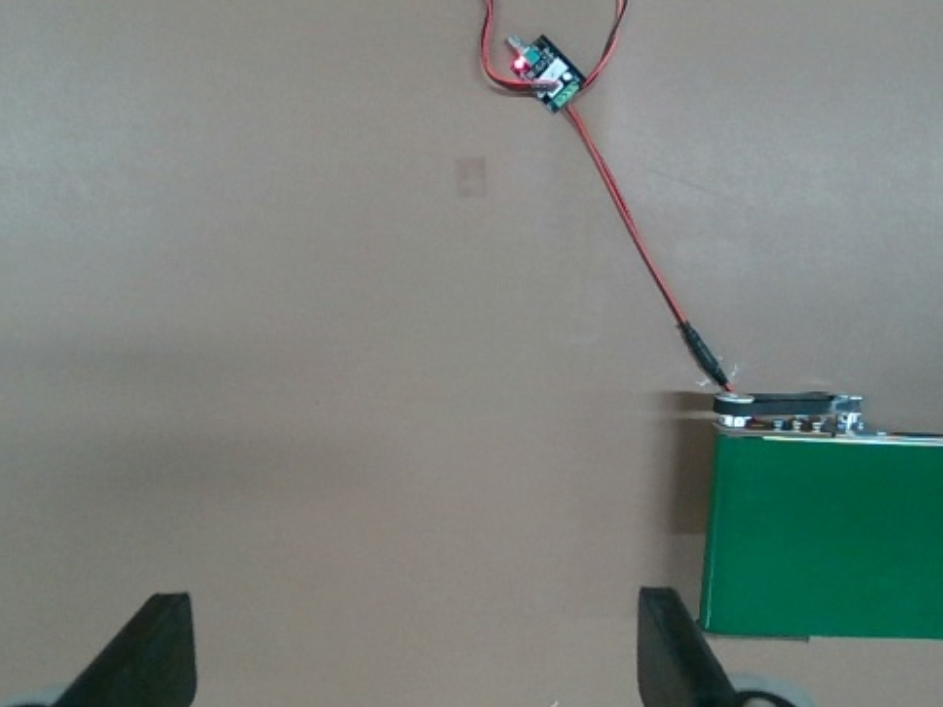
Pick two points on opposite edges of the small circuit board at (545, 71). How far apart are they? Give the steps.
Actual size ≈ 6.6 cm
Opposite edges: (510, 37), (572, 98)
Size in pixels = √((572 - 510)² + (98 - 37)²) = 87 px
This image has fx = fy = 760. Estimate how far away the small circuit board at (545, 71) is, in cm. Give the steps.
Depth = focal length × actual size / size in pixels = 760 × 6.6 / 87 = 57.7 cm
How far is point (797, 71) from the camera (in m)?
0.579
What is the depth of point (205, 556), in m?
0.604
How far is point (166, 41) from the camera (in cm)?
56.1
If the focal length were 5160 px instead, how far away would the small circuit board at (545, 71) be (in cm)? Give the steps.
Depth = focal length × actual size / size in pixels = 5160 × 6.6 / 87 = 391.4 cm
